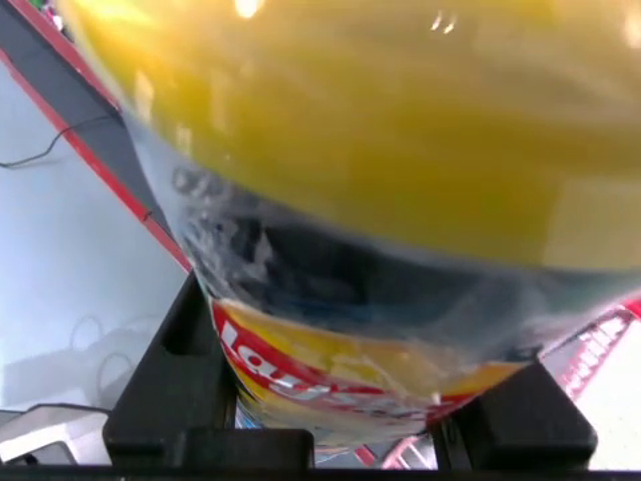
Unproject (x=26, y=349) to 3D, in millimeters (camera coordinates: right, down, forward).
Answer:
(-782, 290, 1111)

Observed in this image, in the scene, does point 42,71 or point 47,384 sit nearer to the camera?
point 47,384

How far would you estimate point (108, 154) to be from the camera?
1.309 m

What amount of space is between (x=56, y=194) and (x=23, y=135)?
29.3 centimetres

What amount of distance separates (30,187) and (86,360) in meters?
0.613

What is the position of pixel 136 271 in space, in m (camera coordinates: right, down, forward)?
(-0.527, 0.091, 1.229)

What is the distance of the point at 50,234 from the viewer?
1265 millimetres

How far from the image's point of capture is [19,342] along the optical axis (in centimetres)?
111.7

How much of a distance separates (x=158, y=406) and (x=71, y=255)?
53.59 inches

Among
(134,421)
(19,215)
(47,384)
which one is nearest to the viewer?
(134,421)

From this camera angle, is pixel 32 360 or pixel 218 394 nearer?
pixel 218 394

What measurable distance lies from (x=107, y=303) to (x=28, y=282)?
246 millimetres

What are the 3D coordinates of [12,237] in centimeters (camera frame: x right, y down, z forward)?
(-92.4, -1.0, 125.3)

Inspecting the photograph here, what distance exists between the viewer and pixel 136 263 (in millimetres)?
1239

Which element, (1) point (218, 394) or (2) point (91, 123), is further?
(2) point (91, 123)

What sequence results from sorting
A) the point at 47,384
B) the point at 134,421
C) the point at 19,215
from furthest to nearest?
the point at 19,215
the point at 47,384
the point at 134,421

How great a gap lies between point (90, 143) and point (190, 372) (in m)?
1.458

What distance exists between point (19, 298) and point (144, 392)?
54.02 inches

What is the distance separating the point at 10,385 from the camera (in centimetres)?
106.8

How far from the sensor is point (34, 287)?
3.895 ft

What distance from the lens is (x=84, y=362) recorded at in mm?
1109

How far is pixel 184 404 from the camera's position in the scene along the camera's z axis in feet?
0.243

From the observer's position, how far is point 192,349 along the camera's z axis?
0.085 meters
